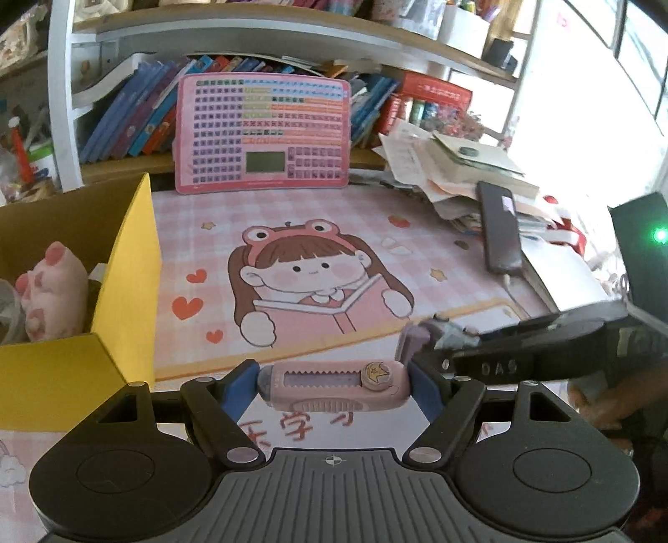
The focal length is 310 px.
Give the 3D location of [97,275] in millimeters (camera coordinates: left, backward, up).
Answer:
(256, -265, 14)

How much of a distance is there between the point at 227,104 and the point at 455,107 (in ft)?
1.790

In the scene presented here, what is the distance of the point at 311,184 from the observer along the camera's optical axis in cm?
54.4

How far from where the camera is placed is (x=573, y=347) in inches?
4.26

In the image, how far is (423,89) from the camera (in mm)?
602

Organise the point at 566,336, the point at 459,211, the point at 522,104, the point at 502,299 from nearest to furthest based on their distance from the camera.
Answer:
1. the point at 566,336
2. the point at 502,299
3. the point at 459,211
4. the point at 522,104

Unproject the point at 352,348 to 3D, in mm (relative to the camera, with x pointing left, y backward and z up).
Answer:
(-16, -299, -58)

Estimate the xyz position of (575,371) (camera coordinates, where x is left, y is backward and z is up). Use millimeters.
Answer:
(-111, -108, -38)

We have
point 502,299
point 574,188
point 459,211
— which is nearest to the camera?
point 502,299

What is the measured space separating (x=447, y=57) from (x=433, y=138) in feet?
0.662

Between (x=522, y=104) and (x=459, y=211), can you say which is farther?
(x=522, y=104)

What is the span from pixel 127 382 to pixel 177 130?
0.439 metres

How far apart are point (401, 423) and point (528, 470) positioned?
0.702 feet

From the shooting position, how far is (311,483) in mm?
52

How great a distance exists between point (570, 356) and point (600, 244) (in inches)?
57.58

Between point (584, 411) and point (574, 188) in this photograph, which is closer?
point (584, 411)

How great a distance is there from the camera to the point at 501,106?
1.975ft

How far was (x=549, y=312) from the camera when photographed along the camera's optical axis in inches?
15.83

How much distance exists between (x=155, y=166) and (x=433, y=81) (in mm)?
632

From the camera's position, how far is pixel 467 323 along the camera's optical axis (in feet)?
1.159

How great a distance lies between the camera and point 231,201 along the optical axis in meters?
0.469

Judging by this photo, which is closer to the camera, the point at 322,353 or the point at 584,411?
the point at 584,411

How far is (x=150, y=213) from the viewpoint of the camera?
0.280 meters
